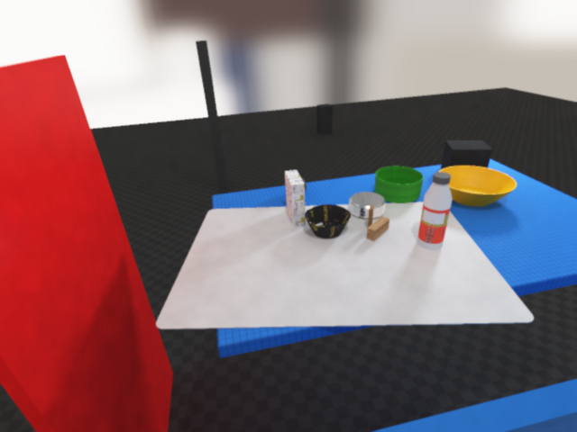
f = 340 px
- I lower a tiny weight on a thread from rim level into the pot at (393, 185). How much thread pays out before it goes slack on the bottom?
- 2.0in
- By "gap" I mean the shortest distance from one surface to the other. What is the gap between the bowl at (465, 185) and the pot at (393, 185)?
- 1.3in
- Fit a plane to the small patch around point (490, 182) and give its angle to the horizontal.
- 51 degrees
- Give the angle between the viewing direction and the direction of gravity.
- 60 degrees
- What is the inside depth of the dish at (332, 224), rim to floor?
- 1.5in
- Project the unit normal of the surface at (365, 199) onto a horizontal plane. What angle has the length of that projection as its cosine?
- 90 degrees
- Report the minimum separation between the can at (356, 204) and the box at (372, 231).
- 1.3in
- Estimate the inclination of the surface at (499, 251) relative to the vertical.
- 90 degrees
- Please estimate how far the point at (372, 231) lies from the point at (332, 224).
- 4.1in
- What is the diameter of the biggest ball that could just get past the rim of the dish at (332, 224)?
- 3.9in
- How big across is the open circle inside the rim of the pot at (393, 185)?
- 4.6in
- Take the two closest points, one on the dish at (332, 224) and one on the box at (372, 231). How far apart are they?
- 1.6in
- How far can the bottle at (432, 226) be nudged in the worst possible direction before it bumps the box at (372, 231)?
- 2.6in
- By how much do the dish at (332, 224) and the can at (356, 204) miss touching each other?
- 1.7in
